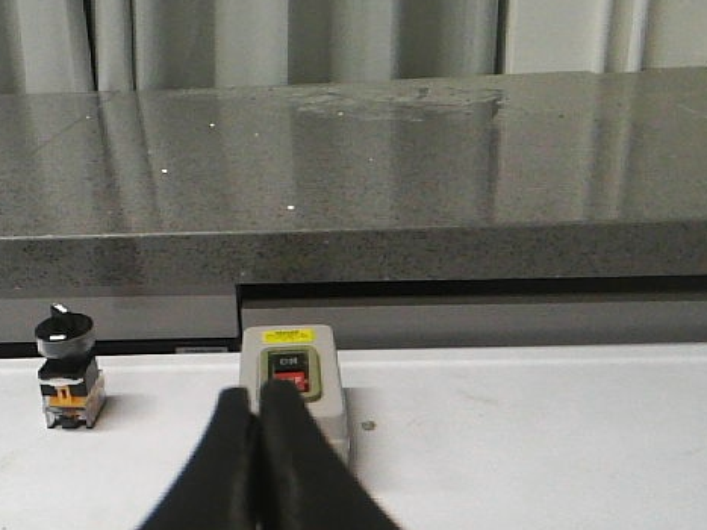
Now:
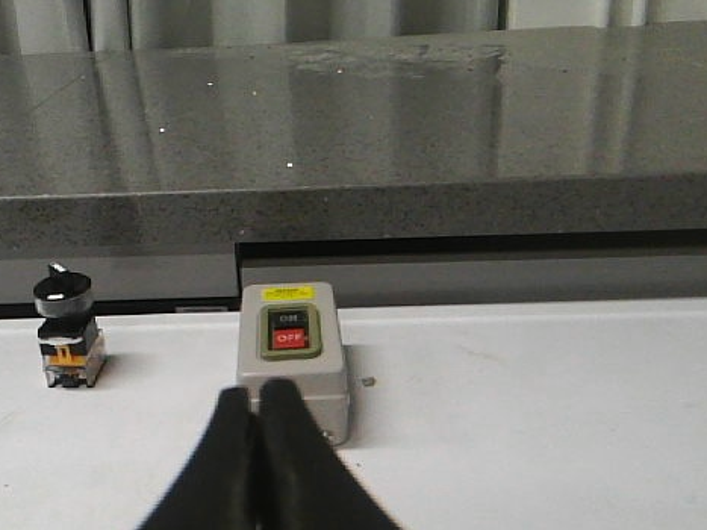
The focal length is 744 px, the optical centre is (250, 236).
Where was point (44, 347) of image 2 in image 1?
[44, 388]
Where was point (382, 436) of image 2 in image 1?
[382, 481]
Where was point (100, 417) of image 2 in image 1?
[99, 459]
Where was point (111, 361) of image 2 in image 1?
[111, 402]
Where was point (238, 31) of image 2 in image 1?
[240, 72]
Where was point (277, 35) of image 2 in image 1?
[279, 77]
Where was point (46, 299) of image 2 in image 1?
[47, 339]
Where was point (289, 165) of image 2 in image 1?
[290, 208]
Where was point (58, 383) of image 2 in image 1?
[57, 424]
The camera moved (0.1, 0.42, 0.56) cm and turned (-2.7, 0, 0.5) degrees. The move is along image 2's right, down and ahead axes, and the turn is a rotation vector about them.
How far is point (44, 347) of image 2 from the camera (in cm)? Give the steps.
In image 1: (44, 388)
Lens distortion: small
Corrected for the turn = (44, 388) rotated by (2.7, 0, -0.5) degrees = (47, 354)
Parallax in y = 354 − 347 = 7 px, too small to triangulate
Depth ≈ 45.4 cm
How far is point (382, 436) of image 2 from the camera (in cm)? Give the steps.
In image 1: (382, 481)
Lens distortion: small
Corrected for the turn = (382, 481) rotated by (2.7, 0, -0.5) degrees = (382, 442)
Parallax in y = 442 − 436 = 6 px, too small to triangulate
Depth ≈ 41.0 cm
